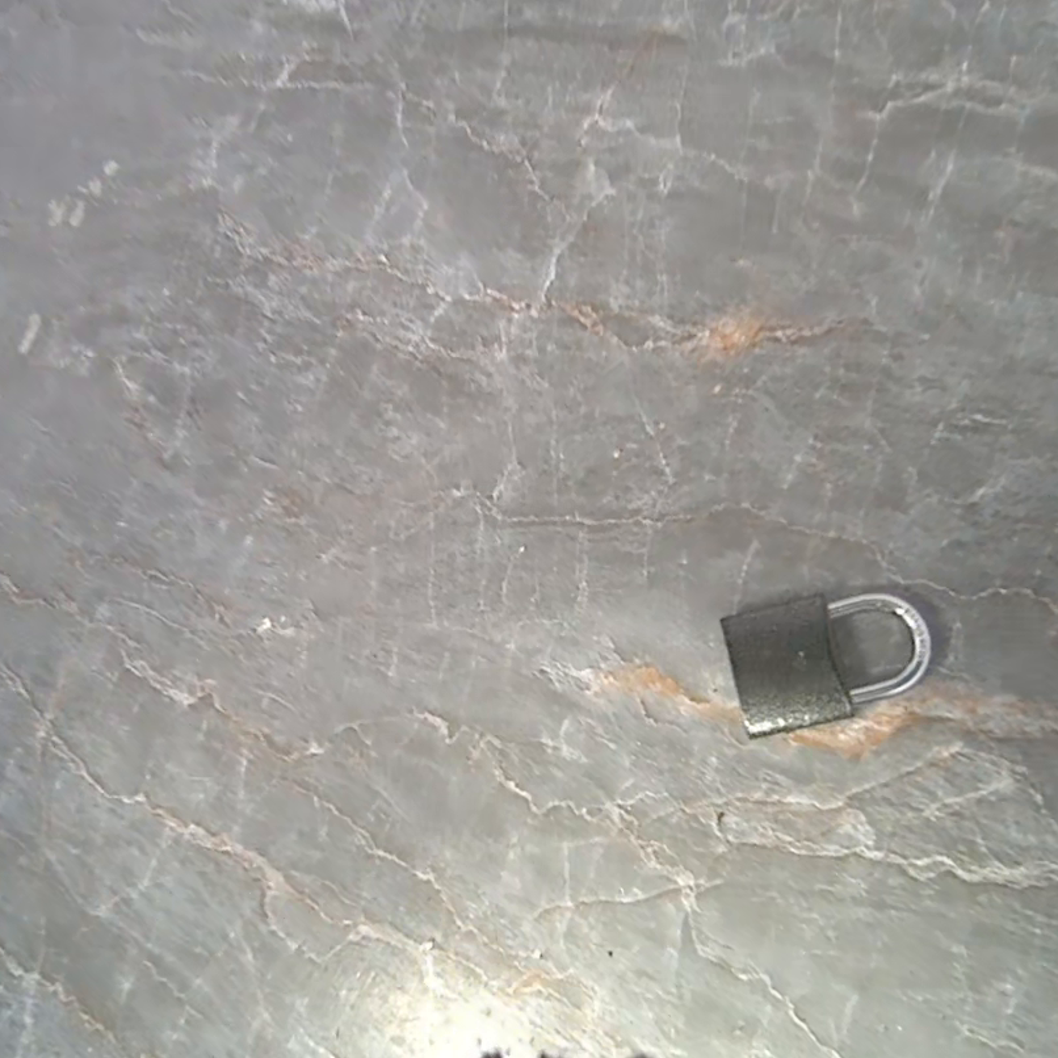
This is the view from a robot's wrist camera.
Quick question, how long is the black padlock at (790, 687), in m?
0.052
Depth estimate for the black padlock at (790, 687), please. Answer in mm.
233
